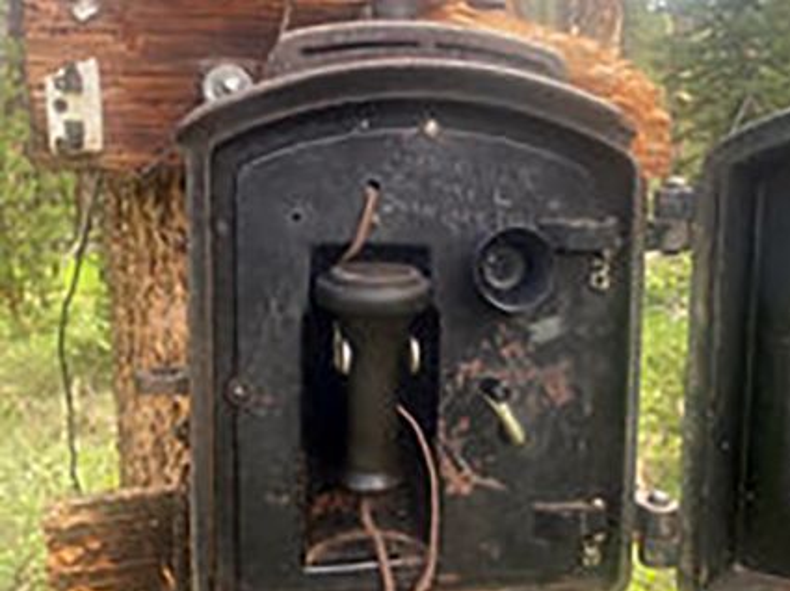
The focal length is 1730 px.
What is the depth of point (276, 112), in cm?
115.9
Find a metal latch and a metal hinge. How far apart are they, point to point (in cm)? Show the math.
Metal latch: at (75, 108), depth ≈ 129.4 cm
Metal hinge: at (657, 528), depth ≈ 133.0 cm
Gap in the image plane ≈ 54.2 cm
Depth gap = 133.0 - 129.4 = 3.6 cm
Total distance = √(gap in the image plane² + depth gap²) = √(54.2² + 3.6²) = 54.3 cm
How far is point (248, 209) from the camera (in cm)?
116.7
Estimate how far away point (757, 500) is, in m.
1.374
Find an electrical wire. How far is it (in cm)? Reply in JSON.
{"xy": [62, 341], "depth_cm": 146.5}
